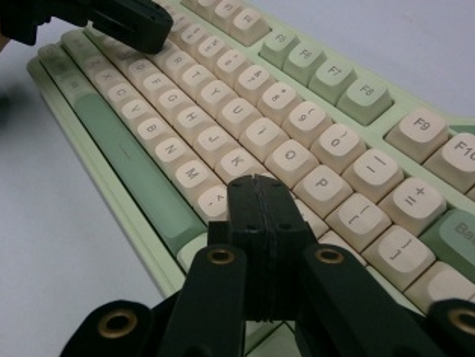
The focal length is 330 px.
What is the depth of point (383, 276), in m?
0.117
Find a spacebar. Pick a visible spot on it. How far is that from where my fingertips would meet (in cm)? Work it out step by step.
Where the fingertips would meet: pixel (250, 200), depth: about 11.2 cm
Spacebar: pixel (174, 221), depth: about 14.0 cm
Forward = object depth - fingertip depth = 14.0 - 11.2 = 2.8 cm
Right of the fingertips: about -3.0 cm
Down from the fingertips: about 1.1 cm
Total distance = sqrt(forward^2 + right^2 + down^2) = sqrt(2.8^2 + (-3.0)^2 + 1.1^2) = 4.2 cm
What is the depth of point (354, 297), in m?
0.055
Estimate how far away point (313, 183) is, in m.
0.135
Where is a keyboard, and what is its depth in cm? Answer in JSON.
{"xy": [415, 182], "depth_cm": 12.3}
